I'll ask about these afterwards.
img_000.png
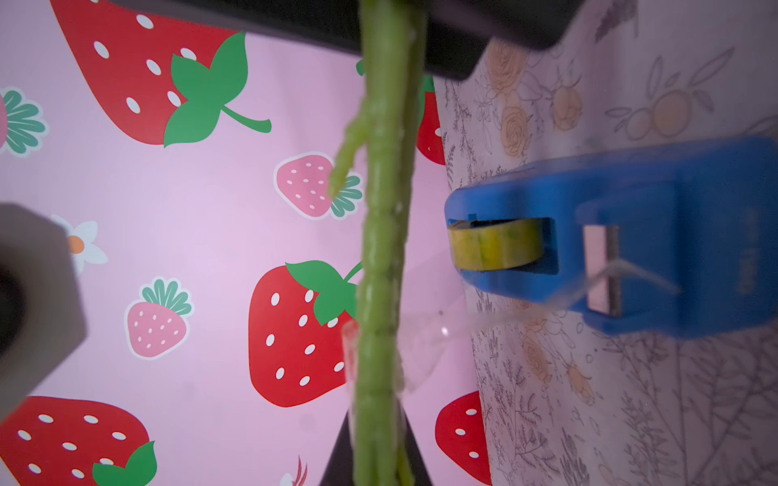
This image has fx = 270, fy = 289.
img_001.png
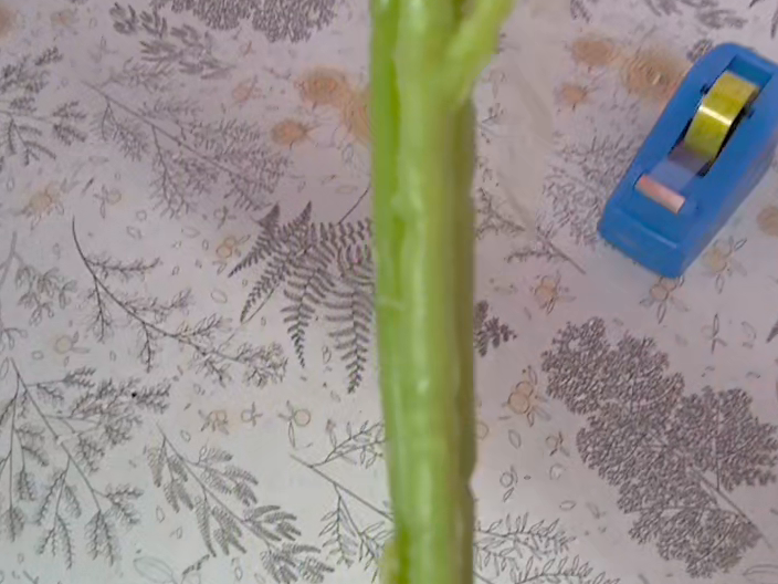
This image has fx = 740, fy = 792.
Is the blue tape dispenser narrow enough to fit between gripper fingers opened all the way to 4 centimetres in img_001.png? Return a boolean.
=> false
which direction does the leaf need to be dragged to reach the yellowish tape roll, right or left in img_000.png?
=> right
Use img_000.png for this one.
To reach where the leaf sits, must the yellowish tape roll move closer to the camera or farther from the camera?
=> farther
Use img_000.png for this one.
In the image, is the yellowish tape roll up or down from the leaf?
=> down
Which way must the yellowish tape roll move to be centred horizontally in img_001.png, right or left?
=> left
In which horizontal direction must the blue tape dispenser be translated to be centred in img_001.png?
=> left
